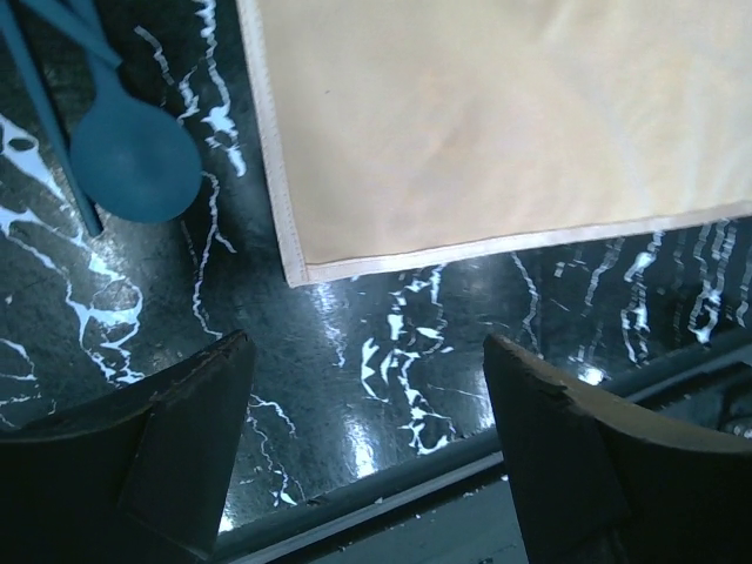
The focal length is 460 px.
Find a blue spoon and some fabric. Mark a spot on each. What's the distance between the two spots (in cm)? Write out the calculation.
Blue spoon: pixel (134, 159), depth: about 15.9 cm
Fabric: pixel (437, 129), depth: about 20.4 cm
Gap in the image plane: about 11.5 cm
Depth gap = 20.4 - 15.9 = 4.5 cm
Distance = sqrt(gap in the image plane^2 + depth gap^2) = sqrt(11.5^2 + 4.5^2) = 12.3 cm
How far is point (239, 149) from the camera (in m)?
0.18
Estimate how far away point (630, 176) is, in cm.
24.9
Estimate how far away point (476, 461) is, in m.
0.29
